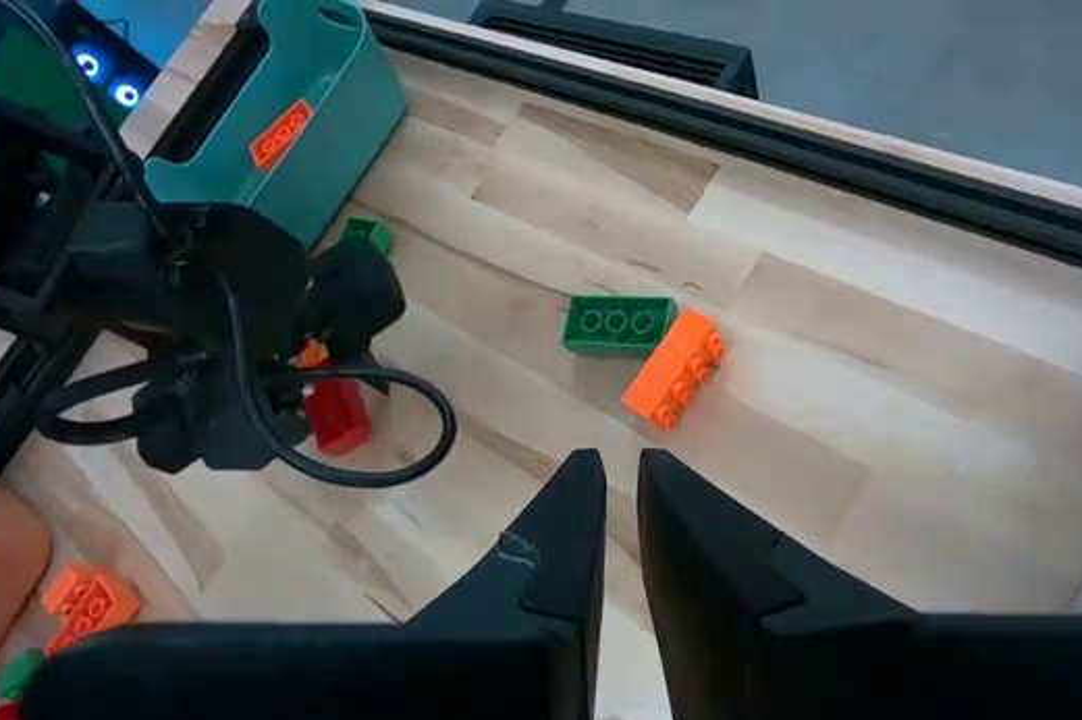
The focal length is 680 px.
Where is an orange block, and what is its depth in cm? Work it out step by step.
Position in the image: (688, 353)
Opposite edges: (644, 417), (711, 322)
Span in pixels = √((711 − 644)² + (417 − 322)²) = 116 px
Physical span ≈ 6.3 cm
Distance from the camera = focal length × physical span ÷ span in pixels = 680 × 6.3 ÷ 116 = 36.9 cm
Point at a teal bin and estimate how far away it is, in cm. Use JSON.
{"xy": [314, 48], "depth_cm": 58.5}
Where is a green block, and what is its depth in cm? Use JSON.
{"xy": [619, 324], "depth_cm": 40.7}
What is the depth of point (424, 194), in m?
0.52
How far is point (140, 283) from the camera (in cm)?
26.9
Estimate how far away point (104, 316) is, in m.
0.30
